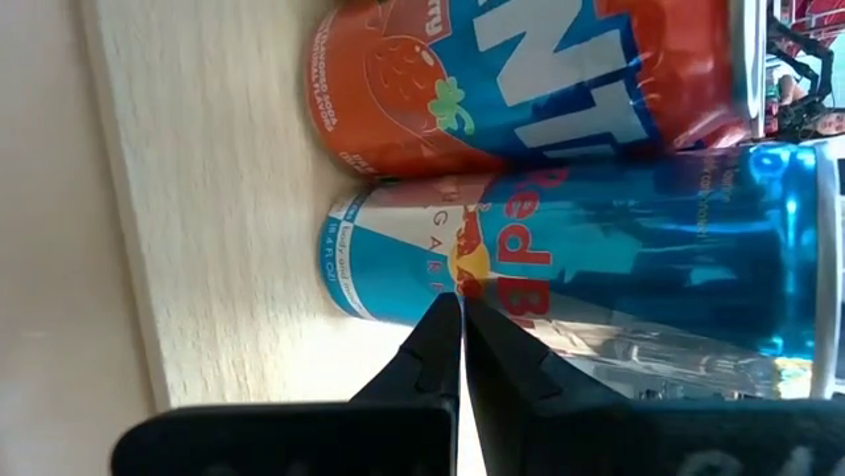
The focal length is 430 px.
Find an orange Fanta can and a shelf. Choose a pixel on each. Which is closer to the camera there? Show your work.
Orange Fanta can: at (515, 85), depth ≈ 9.3 cm
Shelf: at (200, 198), depth ≈ 12.1 cm
Comparison: 9.3 < 12.1
Closer to the camera: orange Fanta can
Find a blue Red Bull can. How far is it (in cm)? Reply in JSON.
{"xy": [568, 266], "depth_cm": 9.5}
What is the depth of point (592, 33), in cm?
8.1
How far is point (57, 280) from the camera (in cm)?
10.1
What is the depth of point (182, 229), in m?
0.118
